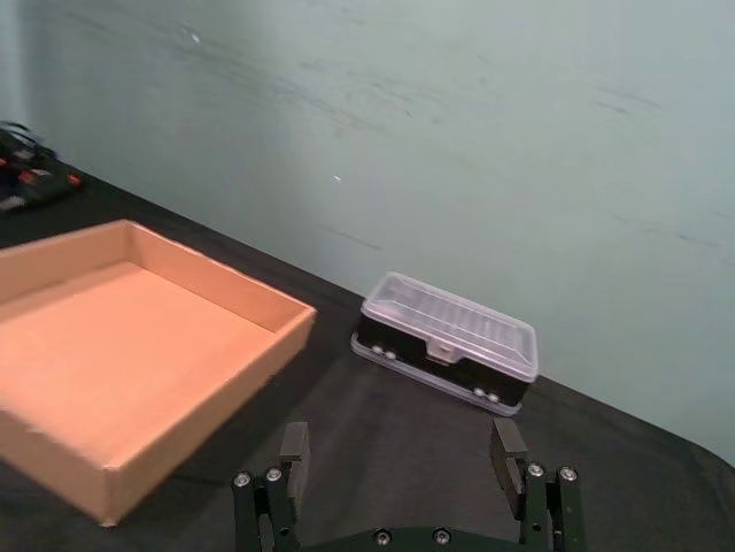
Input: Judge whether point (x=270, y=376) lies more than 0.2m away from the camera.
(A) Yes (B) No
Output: (A)
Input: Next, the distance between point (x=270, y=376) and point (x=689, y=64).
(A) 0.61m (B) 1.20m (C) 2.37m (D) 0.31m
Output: (A)
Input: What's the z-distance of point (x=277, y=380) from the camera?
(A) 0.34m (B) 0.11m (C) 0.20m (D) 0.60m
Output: (A)
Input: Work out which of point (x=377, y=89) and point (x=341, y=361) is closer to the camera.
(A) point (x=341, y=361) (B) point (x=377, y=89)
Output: (A)
